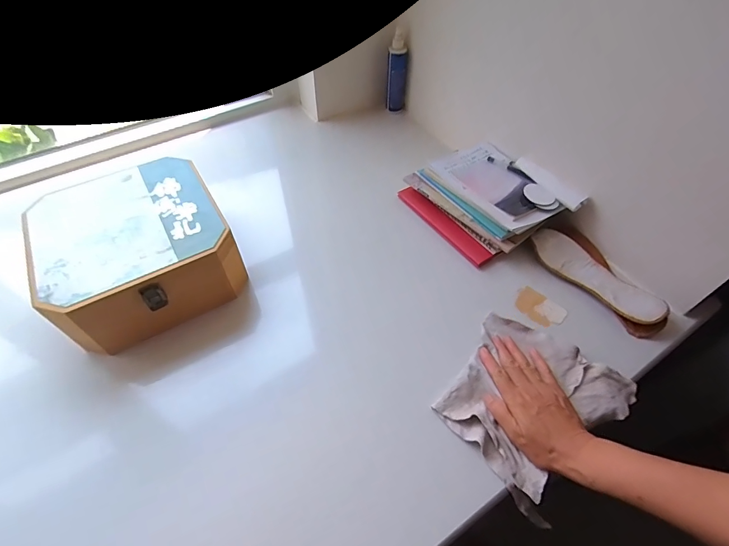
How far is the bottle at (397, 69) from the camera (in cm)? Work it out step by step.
Edges: (400, 26), (394, 112)
Actual span ≈ 18.6 cm
Span in the image = √((400 − 394)² + (112 − 26)²) = 86 px
Focal length ≈ 390 px
Distance from the camera = focal length × actual span / span in the image = 390 × 18.6 / 86 = 84.3 cm
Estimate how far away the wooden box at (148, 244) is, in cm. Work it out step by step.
Edges: (29, 297), (220, 209)
Actual span ≈ 30.9 cm
Span in the image = √((220 − 29)² + (297 − 209)²) = 210 px
Distance from the camera = focal length × actual span / span in the image = 390 × 30.9 / 210 = 57.4 cm
